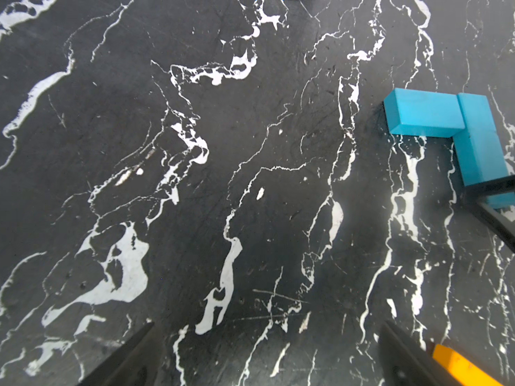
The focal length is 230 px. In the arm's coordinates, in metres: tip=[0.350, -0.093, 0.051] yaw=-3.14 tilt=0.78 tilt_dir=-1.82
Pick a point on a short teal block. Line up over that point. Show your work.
Short teal block: at (422, 113)
Where the gripper would land: (253, 316)
Error right in the image: about 0.126 m
Error up in the image: about 0.134 m
Image right, in the arm's axes = (cos(yaw), sin(yaw)) = (cos(-3.14), sin(-3.14)) = (-1.000, -0.002)
Image up, in the arm's axes = (-sin(yaw), cos(yaw)) = (0.002, -1.000)
Move = error right * image right + error up * image up = 0.126 * (-1.000, -0.002) + 0.134 * (0.002, -1.000) = (-0.126, -0.134) m
Target = tip + move = (0.350, -0.093) + (-0.126, -0.134) = (0.224, -0.227) m
Length of the move = sqrt((-0.126)^2 + (-0.134)^2) = 0.184 m
Lined up already (within 0.02 m)? 0.184 >= 0.02, so no
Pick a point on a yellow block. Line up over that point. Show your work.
Yellow block: at (461, 366)
Where the gripper would land: (253, 316)
Error right in the image: about 0.121 m
Error up in the image: about -0.027 m
Image right, in the arm's axes = (cos(yaw), sin(yaw)) = (cos(-3.14), sin(-3.14)) = (-1.000, -0.002)
Image up, in the arm's axes = (-sin(yaw), cos(yaw)) = (0.002, -1.000)
Move = error right * image right + error up * image up = 0.121 * (-1.000, -0.002) + (-0.027) * (0.002, -1.000) = (-0.121, 0.027) m
Target = tip + move = (0.350, -0.093) + (-0.121, 0.027) = (0.229, -0.066) m
Length of the move = sqrt((-0.121)^2 + 0.027^2) = 0.124 m
Lined up already (within 0.02 m)? 0.124 >= 0.02, so no
